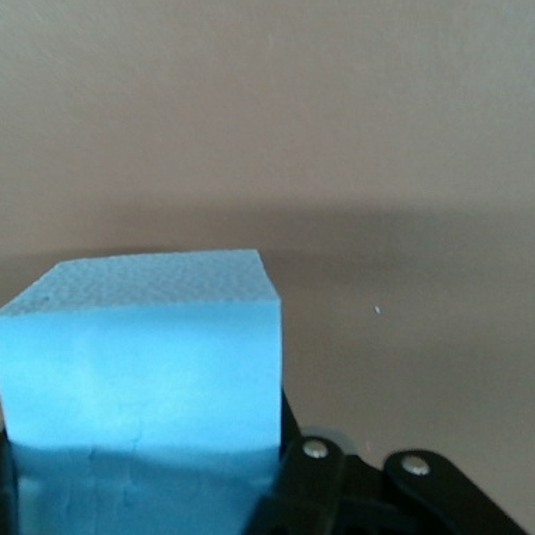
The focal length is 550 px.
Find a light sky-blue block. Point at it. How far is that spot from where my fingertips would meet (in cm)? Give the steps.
Where the fingertips would meet: pixel (165, 398), depth ≈ 16.4 cm
Light sky-blue block: pixel (136, 362), depth ≈ 11.0 cm
Forward = object depth - fingertip depth = 11.0 - 16.4 = -5.4 cm
Right of the fingertips ≈ -0.2 cm
Down from the fingertips ≈ -2.7 cm
Straight-line distance = √(forward² + right² + down²) = √((-5.4)² + (-0.2)² + (-2.7)²) = 6.0 cm
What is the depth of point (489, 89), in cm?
19.7
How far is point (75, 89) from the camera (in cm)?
18.9
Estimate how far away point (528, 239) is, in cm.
20.7
